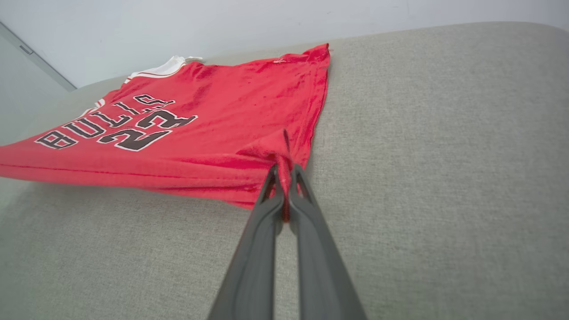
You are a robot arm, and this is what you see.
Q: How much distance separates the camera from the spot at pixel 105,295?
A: Depth: 7.5 in.
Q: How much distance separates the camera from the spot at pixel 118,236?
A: Depth: 8.6 in.
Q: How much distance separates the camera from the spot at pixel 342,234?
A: Depth: 6.6 in.
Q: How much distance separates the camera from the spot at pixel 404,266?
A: Depth: 5.8 in.
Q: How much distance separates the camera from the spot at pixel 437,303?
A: Depth: 5.3 in.
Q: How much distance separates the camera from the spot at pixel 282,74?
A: Depth: 11.9 in.
